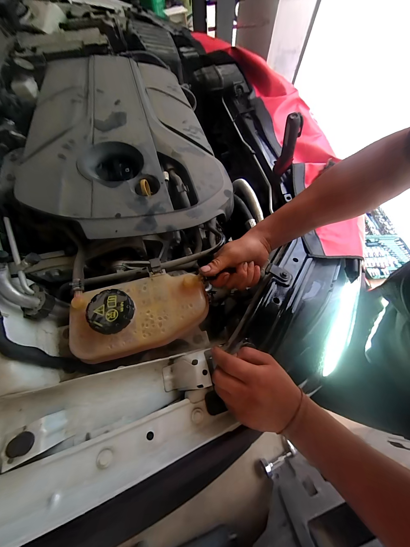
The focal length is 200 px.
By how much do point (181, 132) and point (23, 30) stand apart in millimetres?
796

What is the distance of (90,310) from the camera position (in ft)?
0.984

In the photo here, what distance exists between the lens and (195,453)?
0.253m

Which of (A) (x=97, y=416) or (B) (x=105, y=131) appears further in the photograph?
(B) (x=105, y=131)

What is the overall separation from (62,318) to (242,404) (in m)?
0.354

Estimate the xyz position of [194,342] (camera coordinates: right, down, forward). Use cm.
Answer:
(-2.1, 13.1, 37.2)

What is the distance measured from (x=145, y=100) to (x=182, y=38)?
66.2 centimetres

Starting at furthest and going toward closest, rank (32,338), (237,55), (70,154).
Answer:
(237,55), (70,154), (32,338)

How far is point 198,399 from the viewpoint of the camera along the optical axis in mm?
300

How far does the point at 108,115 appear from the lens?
466mm

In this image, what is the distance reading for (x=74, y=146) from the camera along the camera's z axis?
414mm

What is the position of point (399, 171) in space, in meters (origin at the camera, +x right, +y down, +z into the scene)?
(0.277, -0.145, 0.281)

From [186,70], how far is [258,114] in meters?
0.387

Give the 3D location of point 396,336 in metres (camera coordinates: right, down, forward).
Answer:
(0.346, 0.114, 0.356)

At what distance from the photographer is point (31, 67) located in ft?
2.046

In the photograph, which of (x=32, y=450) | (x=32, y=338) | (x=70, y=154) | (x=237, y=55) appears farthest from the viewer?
(x=237, y=55)

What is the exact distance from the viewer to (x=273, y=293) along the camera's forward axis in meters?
0.398

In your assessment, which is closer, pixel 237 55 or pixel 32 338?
pixel 32 338

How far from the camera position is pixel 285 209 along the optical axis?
34.5cm

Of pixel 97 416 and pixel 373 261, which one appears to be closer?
pixel 97 416

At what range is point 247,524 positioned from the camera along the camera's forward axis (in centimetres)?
83.4

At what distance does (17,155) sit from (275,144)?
72.8 centimetres

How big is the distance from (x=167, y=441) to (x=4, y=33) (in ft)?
4.205
